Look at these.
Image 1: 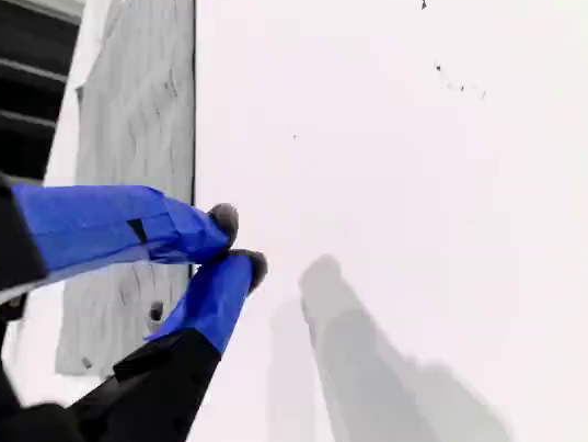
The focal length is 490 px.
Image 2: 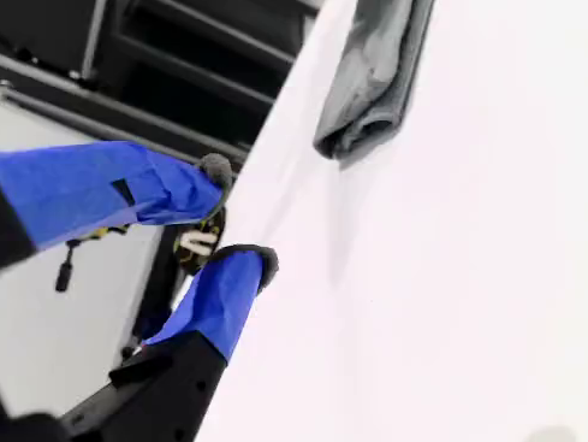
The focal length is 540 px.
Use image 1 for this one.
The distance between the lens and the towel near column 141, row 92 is 35.3 cm.
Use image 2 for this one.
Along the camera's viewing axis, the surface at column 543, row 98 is 22.0 cm out.
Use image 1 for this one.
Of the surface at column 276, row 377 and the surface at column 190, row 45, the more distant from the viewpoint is the surface at column 190, row 45.
